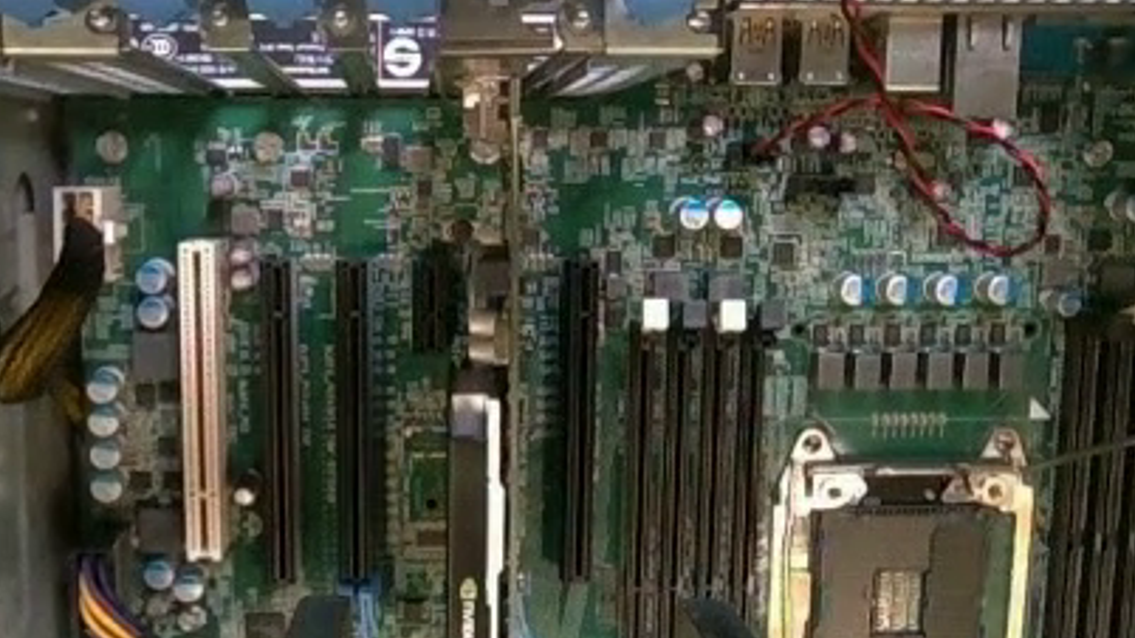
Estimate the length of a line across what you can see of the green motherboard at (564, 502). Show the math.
Physical size ≈ 26.6 cm
Opposite edges: (89, 543), (1040, 462)
Size in pixels = √((1040 - 89)² + (543 - 462)²) = 954 px
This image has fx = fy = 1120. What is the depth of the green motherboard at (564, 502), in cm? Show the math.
Distance from the camera = focal length × physical size / size in pixels = 1120 × 26.6 / 954 = 31.2 cm
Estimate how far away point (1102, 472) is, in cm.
31.4
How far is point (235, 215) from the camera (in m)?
0.298
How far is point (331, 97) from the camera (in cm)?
29.7
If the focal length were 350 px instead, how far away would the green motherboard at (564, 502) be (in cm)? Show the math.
Distance from the camera = focal length × physical size / size in pixels = 350 × 26.6 / 954 = 9.8 cm
